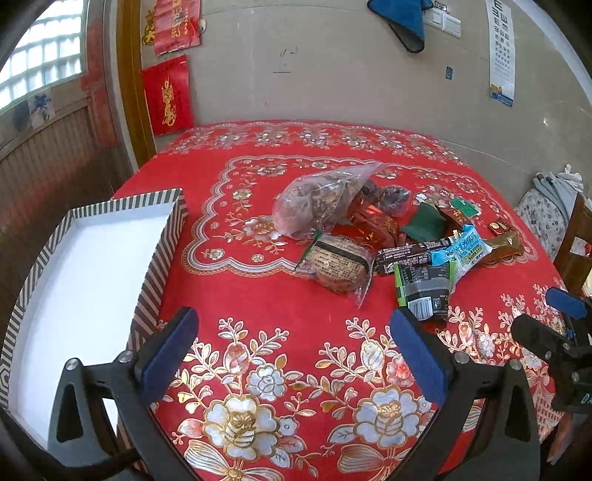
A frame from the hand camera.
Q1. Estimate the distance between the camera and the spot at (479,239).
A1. Around 19.1 centimeters.

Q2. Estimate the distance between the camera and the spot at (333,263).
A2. Around 18.8 centimeters.

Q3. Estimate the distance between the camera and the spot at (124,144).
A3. Around 52.1 centimeters.

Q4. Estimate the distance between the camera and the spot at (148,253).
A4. Around 21.6 centimeters.

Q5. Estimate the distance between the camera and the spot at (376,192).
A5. Around 25.4 centimeters.

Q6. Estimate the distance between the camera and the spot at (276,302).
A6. Around 18.6 centimeters.

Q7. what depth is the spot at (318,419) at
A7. Around 11.8 centimeters.

